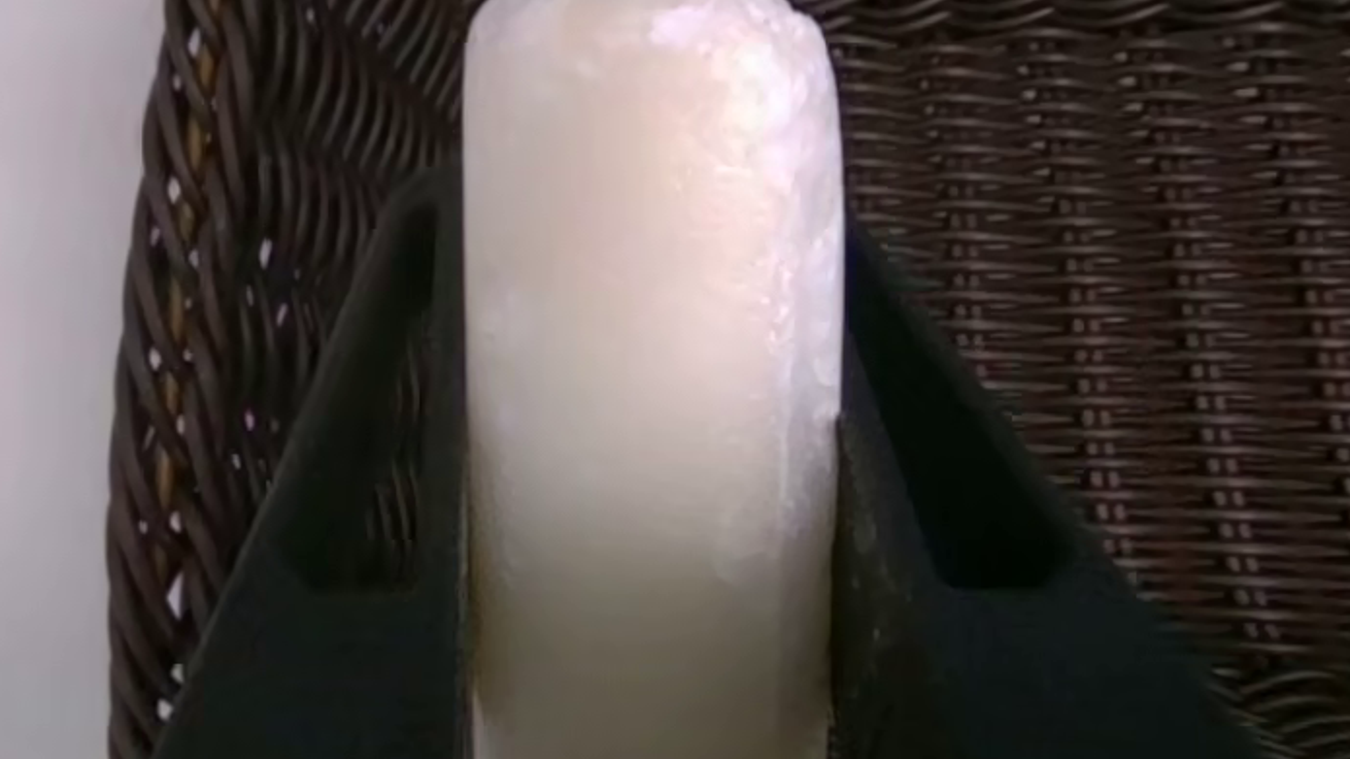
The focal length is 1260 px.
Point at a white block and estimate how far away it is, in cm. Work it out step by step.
Position in the image: (647, 86)
Edge pixels: (472, 448), (832, 448)
Span in the image = 832 - 472 = 360 px
Real span ≈ 2.7 cm
Depth = focal length × real span / span in the image = 1260 × 2.7 / 360 = 9.4 cm
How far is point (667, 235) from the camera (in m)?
0.091
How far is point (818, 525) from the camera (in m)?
0.094
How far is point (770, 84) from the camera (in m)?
0.091
